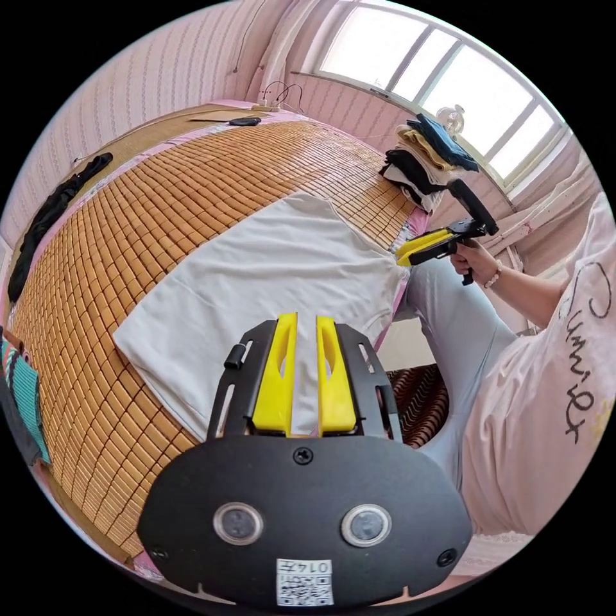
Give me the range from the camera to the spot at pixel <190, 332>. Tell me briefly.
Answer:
0.210 m, roughly.
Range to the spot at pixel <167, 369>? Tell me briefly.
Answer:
Approximately 0.184 m.
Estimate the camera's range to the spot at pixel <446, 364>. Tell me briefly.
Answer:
About 0.315 m.
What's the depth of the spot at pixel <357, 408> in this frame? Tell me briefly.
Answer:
0.065 m from the camera.
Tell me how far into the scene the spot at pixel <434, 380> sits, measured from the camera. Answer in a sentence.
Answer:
It's about 0.366 m away.
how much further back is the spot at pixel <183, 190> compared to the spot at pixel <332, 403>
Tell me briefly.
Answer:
0.225 m.
